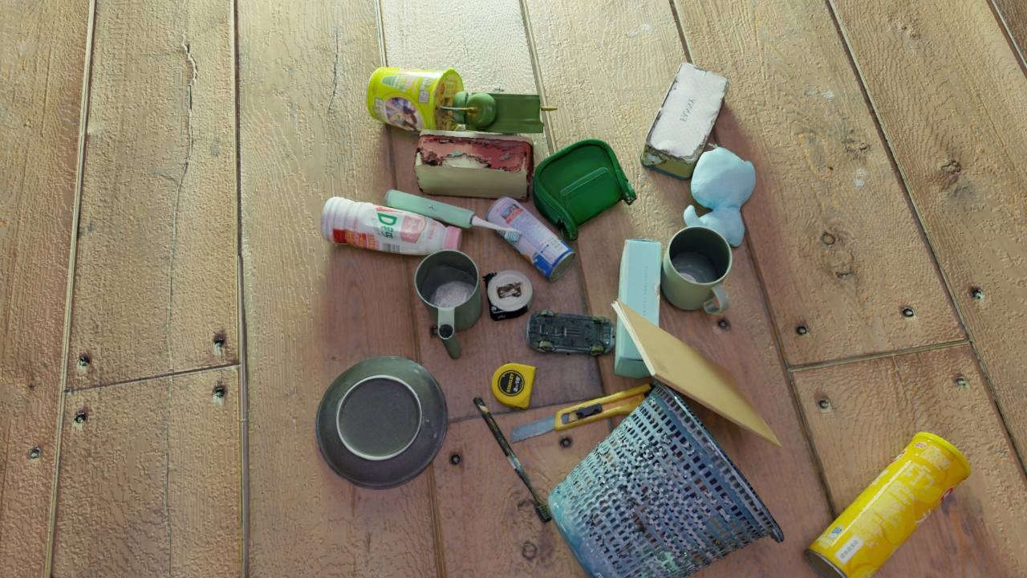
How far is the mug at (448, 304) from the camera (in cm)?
98.7
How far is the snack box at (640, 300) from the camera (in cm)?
98.8
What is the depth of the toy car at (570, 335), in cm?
100.1
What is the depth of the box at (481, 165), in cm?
107.2
